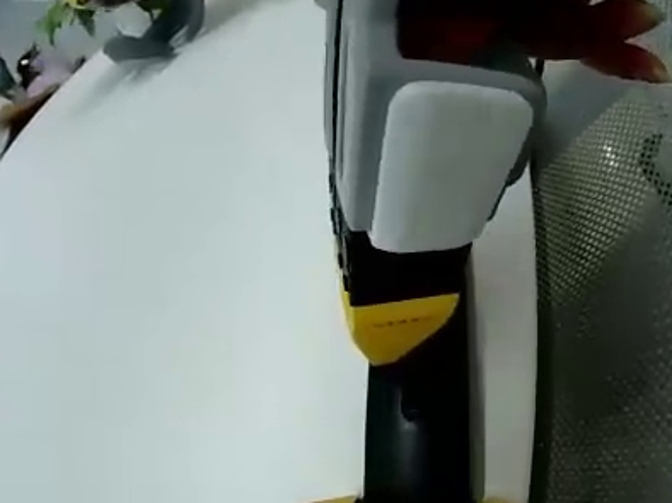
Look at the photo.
the black remote seen at (417,454) range from camera: 4.1 inches
point (156,432) distance from viewpoint: 5.7 inches
camera-to-point (241,283) distance: 7.0 inches
the white table seen at (113,393) camera range: 6.4 inches
closer to viewer point (403,413) vs point (335,340): Point (403,413)
lens-to-point (556,231) distance: 6.3 inches
